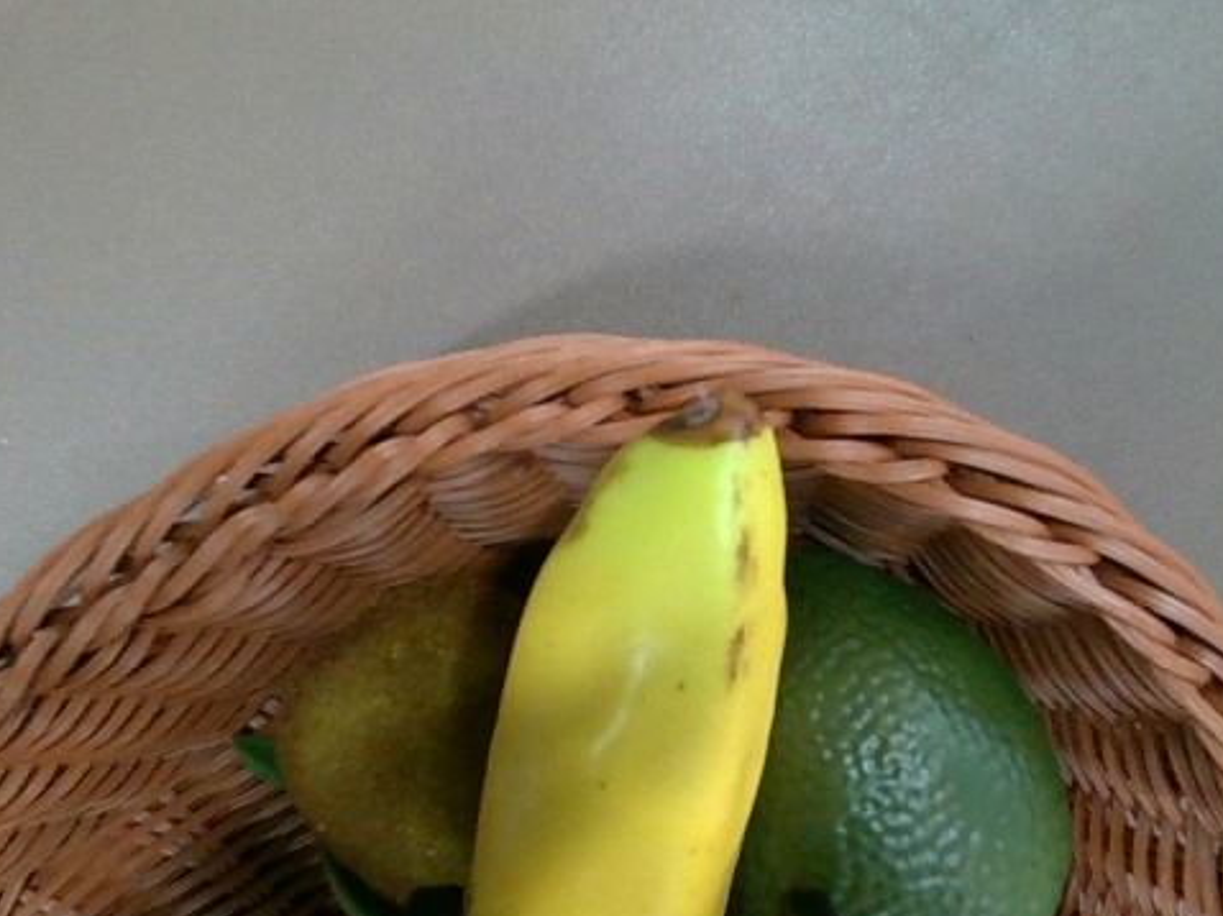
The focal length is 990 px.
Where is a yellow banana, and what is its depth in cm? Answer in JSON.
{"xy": [630, 694], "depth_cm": 13.2}
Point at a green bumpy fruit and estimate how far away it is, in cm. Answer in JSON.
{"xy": [930, 771], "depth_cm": 15.2}
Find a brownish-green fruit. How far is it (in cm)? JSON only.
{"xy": [390, 745], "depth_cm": 16.5}
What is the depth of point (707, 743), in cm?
13.3
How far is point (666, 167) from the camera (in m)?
0.194
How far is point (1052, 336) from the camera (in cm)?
20.4
